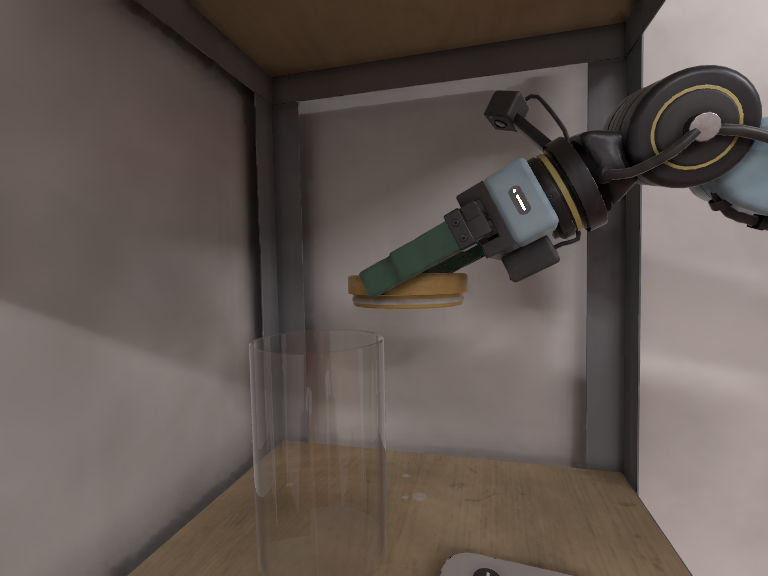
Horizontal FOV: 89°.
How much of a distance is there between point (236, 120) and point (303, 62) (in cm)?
10.2

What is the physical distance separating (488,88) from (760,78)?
0.270m

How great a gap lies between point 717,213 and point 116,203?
1.871 feet

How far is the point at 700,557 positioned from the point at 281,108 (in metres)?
0.711

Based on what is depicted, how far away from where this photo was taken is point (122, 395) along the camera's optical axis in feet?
0.992

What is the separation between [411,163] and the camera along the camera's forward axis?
0.491m

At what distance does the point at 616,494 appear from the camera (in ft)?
1.211

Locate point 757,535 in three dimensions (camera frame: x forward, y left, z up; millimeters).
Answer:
(421, -402, -266)

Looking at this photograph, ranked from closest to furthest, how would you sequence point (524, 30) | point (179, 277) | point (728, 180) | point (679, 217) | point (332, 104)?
point (728, 180), point (179, 277), point (524, 30), point (679, 217), point (332, 104)

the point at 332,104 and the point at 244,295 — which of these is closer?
the point at 244,295

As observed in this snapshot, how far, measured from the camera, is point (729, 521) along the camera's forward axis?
1.399ft

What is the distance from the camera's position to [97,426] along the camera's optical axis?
0.282m

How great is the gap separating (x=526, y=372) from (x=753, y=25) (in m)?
0.429

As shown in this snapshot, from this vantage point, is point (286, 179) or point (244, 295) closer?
point (244, 295)

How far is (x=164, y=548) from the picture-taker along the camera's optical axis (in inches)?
12.16

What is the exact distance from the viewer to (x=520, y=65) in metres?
0.413

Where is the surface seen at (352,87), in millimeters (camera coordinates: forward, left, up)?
(459, 37, 235)

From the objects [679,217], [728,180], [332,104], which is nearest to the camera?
[728,180]

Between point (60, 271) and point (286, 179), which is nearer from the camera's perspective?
point (60, 271)

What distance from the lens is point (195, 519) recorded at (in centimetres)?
34.4

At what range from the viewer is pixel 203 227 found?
0.392 m

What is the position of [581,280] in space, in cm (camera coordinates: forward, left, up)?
(45.0, -22.7, 0.9)

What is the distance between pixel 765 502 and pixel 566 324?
27.2 cm
